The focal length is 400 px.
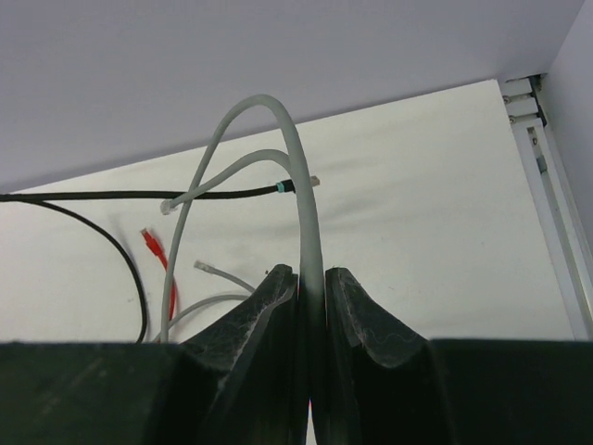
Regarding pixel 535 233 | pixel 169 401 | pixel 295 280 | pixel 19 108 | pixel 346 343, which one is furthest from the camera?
pixel 19 108

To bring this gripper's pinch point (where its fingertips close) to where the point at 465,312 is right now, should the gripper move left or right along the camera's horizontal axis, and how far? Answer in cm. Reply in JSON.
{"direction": "right", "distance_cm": 18.5}

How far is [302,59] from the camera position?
0.45 metres

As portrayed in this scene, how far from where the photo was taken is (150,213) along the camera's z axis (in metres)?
0.59

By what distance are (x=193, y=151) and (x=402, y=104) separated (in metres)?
0.31

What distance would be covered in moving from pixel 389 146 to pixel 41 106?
1.385 feet

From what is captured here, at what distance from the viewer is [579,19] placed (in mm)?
401

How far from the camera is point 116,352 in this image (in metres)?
0.03

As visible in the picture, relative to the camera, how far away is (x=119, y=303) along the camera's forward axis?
22.22 inches

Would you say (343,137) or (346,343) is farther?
(343,137)

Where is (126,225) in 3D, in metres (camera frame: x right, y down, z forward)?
(-0.245, 0.005, 0.595)

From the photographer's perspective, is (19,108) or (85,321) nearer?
(19,108)

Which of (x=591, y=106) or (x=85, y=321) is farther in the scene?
(x=85, y=321)

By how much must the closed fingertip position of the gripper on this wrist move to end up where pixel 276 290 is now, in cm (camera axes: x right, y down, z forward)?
(-1.1, 0.1, -3.7)

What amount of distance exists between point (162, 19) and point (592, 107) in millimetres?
441

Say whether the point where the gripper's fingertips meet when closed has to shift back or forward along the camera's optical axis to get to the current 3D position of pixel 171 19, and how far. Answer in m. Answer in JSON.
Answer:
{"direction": "forward", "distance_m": 0.228}

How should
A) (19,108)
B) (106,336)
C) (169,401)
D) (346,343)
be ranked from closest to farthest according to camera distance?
(169,401)
(346,343)
(19,108)
(106,336)

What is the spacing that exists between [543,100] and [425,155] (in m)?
0.17

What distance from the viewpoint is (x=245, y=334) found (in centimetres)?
8.2

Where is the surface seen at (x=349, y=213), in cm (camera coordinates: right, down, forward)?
(6.8, -1.1, 50.9)

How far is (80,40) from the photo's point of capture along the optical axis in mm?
391

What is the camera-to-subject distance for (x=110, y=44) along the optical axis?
0.40 meters

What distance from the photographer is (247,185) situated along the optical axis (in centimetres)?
56.0

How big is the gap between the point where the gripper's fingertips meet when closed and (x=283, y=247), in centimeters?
37.3

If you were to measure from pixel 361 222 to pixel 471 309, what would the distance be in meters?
0.16

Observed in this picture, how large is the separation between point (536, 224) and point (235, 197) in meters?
0.38

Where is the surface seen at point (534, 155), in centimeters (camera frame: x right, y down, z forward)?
(29.3, -8.3, 47.8)
